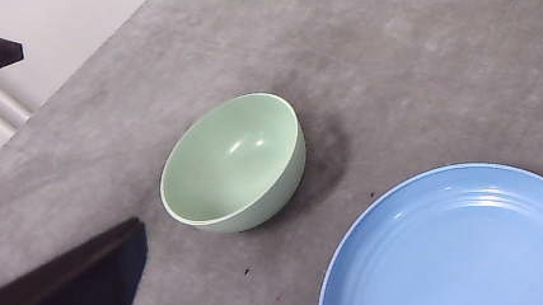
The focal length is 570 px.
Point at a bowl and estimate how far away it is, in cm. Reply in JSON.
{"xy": [234, 163], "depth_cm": 56.9}
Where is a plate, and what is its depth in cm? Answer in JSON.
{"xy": [467, 291], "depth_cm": 38.8}
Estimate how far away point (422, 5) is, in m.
0.609
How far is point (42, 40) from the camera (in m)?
1.335
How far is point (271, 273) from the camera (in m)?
0.465
